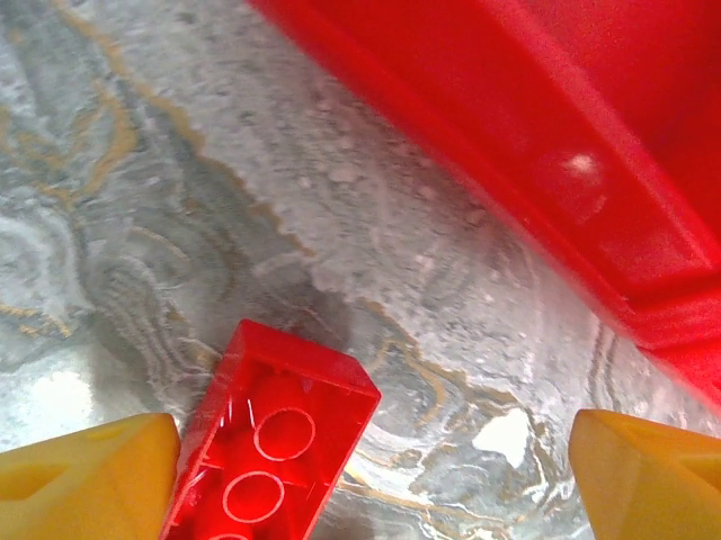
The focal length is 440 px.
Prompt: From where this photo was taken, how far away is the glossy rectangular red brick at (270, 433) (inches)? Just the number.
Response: 4

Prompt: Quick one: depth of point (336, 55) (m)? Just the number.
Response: 0.07

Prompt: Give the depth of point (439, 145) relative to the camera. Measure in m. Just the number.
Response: 0.08

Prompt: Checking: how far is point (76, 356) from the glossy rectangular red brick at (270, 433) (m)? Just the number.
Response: 0.05

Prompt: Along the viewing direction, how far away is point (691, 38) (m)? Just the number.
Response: 0.12

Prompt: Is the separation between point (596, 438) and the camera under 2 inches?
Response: no

